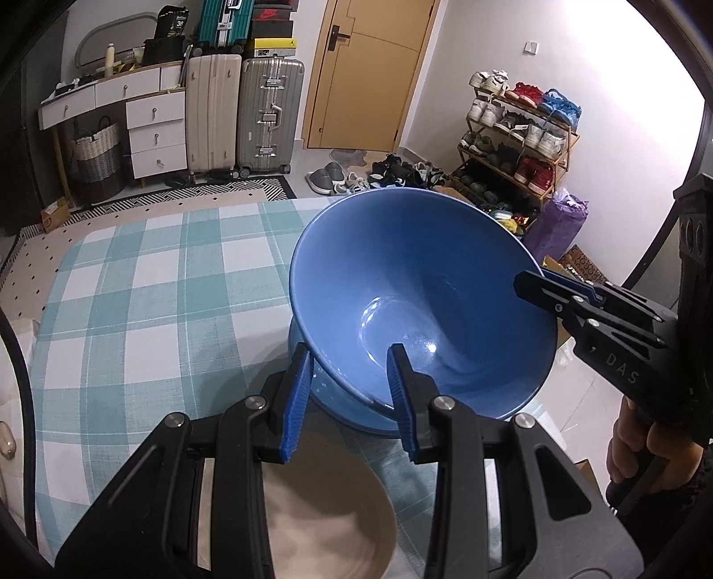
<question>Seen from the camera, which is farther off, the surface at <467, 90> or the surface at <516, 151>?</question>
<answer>The surface at <467, 90>.</answer>
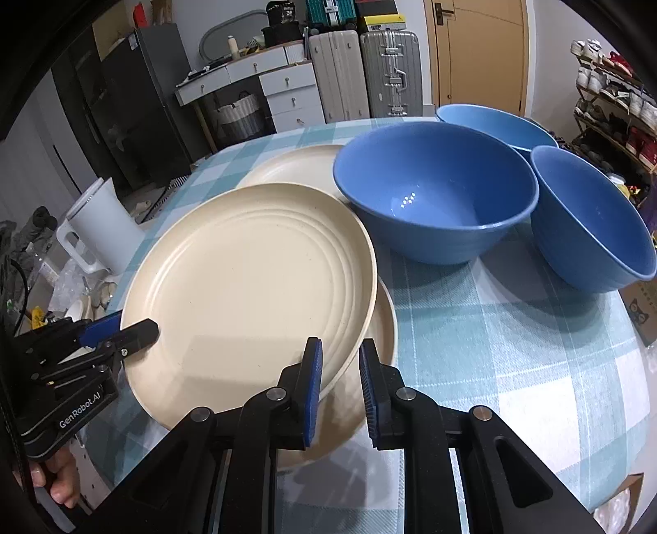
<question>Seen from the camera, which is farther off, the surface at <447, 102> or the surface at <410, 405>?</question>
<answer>The surface at <447, 102>.</answer>
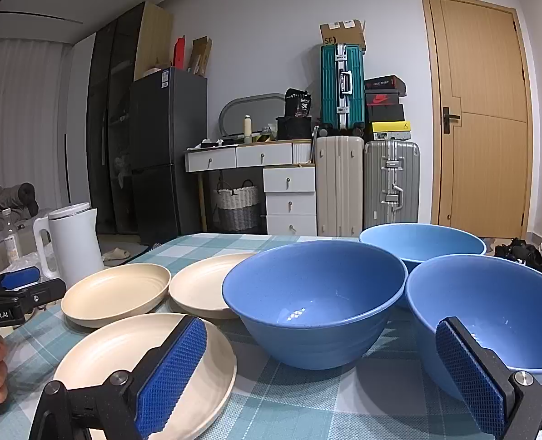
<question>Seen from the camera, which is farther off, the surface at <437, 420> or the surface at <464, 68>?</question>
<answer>The surface at <464, 68>.</answer>
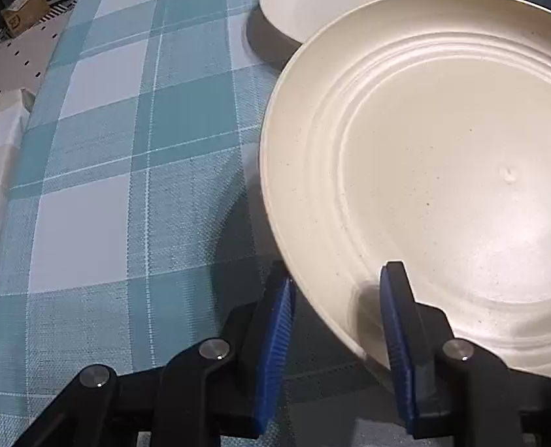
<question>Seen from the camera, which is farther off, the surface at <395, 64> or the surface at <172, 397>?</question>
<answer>The surface at <395, 64>.</answer>
